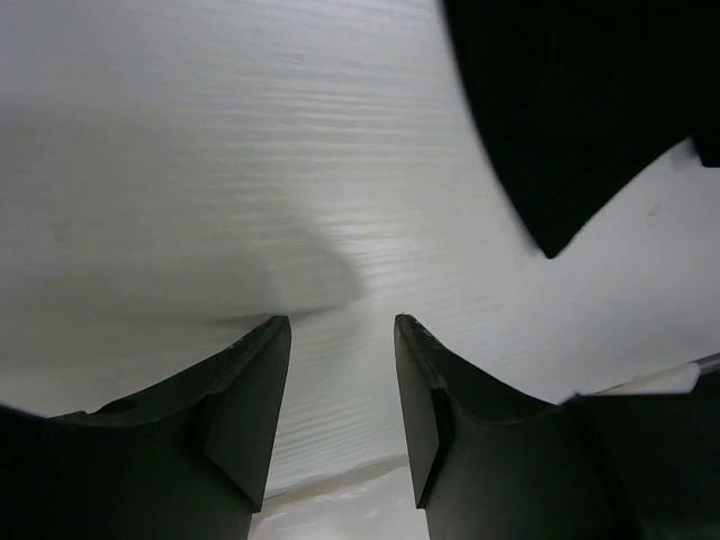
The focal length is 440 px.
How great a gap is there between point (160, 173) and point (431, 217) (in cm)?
9.4

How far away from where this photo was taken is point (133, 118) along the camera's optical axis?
4.39 inches

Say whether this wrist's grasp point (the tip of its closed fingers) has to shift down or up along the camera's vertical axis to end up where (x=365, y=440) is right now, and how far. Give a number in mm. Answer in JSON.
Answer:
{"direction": "down", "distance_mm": 58}

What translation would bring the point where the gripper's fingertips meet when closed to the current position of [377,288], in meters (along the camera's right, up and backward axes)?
(0.015, 0.012, -0.017)

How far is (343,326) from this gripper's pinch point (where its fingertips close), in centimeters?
1.8

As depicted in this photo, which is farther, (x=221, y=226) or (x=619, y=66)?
(x=619, y=66)

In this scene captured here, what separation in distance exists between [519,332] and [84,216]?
0.188m

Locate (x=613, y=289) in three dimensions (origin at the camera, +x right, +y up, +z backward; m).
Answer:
(0.142, -0.007, -0.236)

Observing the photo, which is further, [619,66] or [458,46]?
[619,66]

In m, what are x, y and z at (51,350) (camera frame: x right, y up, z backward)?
(-0.087, -0.021, -0.126)

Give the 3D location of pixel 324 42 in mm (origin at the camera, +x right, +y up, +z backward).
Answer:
(-8, 66, -123)

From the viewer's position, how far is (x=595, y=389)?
27.2 centimetres

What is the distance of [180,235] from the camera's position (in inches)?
5.04

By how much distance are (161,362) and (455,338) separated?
0.399 feet

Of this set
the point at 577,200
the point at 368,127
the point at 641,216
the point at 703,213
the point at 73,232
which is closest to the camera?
the point at 73,232

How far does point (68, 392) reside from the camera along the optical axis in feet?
0.435

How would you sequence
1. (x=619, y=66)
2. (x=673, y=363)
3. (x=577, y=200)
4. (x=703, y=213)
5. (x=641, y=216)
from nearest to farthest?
(x=619, y=66), (x=577, y=200), (x=641, y=216), (x=703, y=213), (x=673, y=363)

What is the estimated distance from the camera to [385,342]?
180 millimetres

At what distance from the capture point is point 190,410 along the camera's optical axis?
0.231 ft

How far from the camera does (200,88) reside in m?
0.115

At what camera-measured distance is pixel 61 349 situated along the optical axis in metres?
0.127

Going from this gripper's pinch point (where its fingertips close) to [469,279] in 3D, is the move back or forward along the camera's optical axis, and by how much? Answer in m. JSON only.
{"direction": "forward", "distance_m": 0.037}

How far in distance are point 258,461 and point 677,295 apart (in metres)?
0.277

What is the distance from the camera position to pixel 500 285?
7.70 inches

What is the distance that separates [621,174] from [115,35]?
202mm

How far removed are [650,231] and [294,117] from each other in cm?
20.2

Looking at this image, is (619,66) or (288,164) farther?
(619,66)
